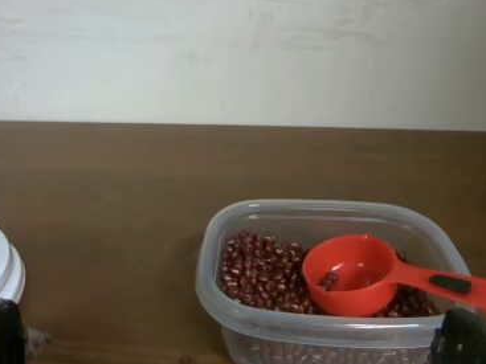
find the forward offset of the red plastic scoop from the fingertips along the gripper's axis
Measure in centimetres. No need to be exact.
17 cm.
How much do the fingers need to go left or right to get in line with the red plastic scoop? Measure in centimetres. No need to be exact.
Right 8 cm.
